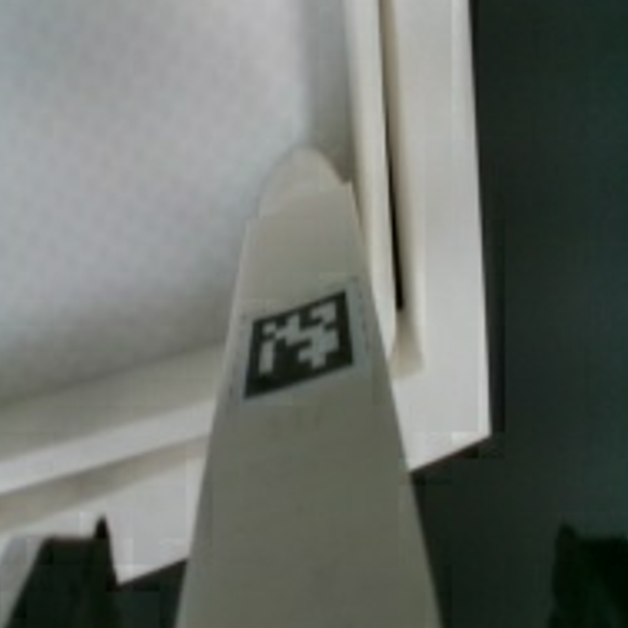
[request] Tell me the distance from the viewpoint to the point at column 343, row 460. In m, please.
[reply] 0.075 meters
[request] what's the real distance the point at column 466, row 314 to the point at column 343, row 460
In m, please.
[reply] 0.104 meters
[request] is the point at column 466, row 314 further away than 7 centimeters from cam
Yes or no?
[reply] Yes
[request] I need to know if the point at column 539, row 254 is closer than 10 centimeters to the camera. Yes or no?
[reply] No
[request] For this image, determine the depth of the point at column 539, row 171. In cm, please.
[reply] 19.0 centimeters
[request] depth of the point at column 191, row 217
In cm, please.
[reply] 18.0 centimeters
